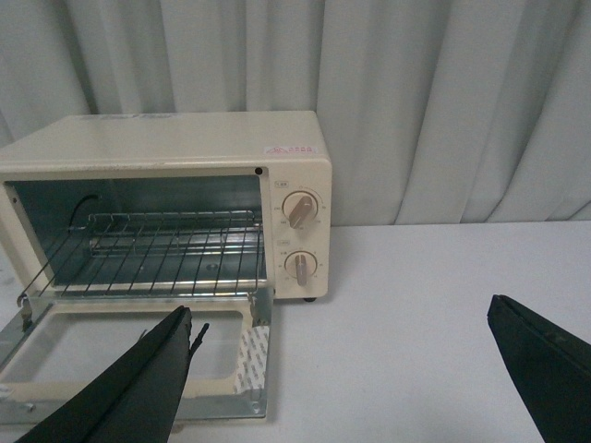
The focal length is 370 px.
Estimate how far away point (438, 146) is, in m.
0.494
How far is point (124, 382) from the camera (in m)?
0.071
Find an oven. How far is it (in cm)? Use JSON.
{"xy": [138, 216], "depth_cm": 50.8}
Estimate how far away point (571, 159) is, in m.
0.506
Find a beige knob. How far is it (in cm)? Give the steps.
Position in the image: (300, 207)
Edges: (286, 215), (315, 201)
Apparent size = √((315 - 286)² + (215 - 201)²) = 32 px
Physical size ≈ 3.2 cm
Depth = focal length × physical size / apparent size = 370 × 3.2 / 32 = 37.0 cm
